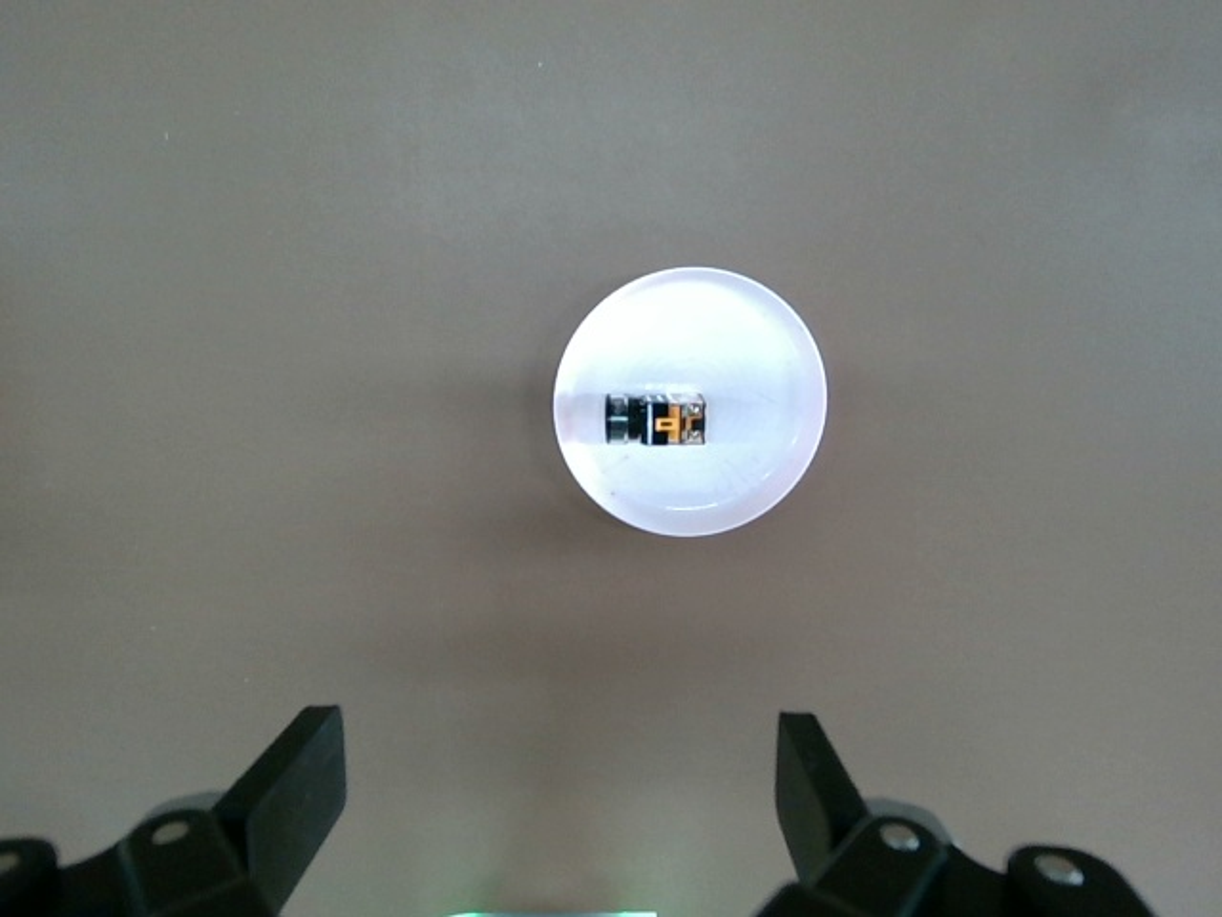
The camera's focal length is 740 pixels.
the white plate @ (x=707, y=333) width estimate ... 184 mm
